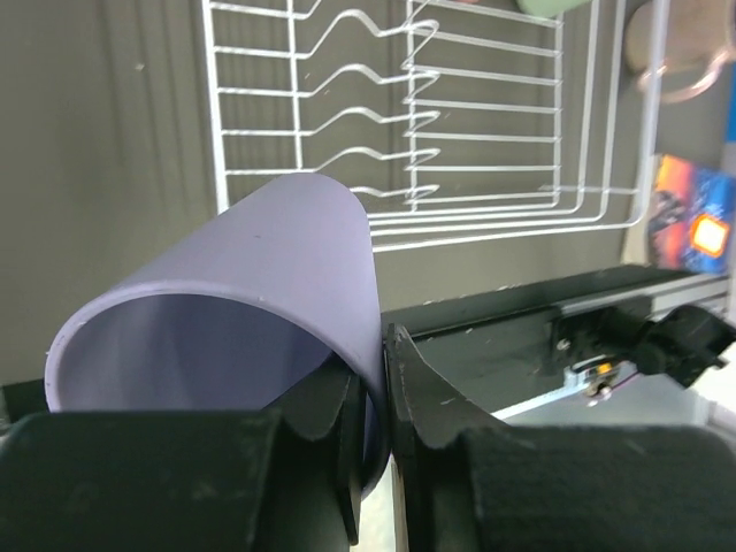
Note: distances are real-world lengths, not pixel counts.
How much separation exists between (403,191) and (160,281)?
37.0 cm

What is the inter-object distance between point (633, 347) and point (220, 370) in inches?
21.06

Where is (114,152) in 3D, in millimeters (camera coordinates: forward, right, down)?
(333, -194, -93)

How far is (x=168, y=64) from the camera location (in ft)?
1.107

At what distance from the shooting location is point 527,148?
19.87 inches

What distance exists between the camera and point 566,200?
0.548 meters

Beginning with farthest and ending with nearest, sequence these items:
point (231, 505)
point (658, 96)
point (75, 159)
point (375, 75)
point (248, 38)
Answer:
1. point (658, 96)
2. point (375, 75)
3. point (248, 38)
4. point (75, 159)
5. point (231, 505)

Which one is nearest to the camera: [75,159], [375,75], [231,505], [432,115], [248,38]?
[231,505]

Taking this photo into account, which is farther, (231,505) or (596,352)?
(596,352)

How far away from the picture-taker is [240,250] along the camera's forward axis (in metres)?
0.112

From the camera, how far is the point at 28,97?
306 mm

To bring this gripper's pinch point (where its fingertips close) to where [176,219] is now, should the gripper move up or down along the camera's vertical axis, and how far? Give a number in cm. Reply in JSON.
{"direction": "up", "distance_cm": 6.6}

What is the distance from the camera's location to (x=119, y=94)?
0.328 m

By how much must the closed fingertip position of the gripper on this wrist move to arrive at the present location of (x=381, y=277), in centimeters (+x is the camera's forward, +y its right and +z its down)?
(30.6, 0.6, -1.8)

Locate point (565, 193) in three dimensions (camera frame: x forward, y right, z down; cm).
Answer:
(54.4, 23.3, -10.1)

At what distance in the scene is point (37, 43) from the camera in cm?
30.2

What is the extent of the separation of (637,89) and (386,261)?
0.407m

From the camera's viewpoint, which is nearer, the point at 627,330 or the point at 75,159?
the point at 75,159

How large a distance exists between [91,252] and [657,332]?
57.0 cm

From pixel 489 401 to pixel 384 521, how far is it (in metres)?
0.186

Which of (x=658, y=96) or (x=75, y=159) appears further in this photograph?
(x=658, y=96)

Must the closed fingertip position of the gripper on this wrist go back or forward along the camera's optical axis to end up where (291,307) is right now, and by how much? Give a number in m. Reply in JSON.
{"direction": "back", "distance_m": 0.053}

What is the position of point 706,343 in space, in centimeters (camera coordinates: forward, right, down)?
(47.9, 35.9, 7.2)

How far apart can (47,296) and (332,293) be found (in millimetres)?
320

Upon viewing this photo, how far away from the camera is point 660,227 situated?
599mm

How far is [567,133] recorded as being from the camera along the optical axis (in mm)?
526

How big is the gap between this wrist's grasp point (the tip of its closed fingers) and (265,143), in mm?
281
